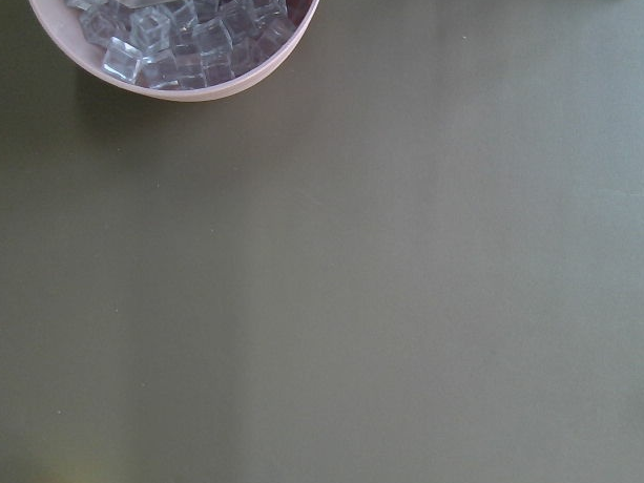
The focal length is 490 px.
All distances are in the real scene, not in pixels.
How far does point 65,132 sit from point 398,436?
1.234ft

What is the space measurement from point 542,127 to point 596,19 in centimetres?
10.7

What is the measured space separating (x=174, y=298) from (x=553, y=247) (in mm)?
323

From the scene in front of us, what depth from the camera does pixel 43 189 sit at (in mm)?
405

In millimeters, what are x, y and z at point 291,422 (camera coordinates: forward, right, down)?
(407, -25, 151)

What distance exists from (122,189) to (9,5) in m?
0.18

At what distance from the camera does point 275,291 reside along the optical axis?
1.338ft

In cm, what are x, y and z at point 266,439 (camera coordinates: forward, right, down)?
(40.6, -4.6, 16.5)

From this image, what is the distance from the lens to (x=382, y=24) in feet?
1.35

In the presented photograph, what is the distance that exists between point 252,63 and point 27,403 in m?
0.33

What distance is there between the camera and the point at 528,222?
412mm

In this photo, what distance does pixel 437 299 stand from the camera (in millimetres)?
410

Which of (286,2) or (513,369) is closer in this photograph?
(286,2)

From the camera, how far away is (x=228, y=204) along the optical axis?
40.8cm

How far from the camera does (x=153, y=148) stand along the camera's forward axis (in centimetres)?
40.7

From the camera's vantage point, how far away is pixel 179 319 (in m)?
0.41

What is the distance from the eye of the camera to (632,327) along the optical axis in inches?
16.27

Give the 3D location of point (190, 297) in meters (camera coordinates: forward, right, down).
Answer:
(0.406, -0.109, 0.047)

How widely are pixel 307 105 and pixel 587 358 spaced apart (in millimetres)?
322

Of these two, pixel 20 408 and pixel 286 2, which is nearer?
pixel 286 2

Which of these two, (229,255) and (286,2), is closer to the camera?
(286,2)
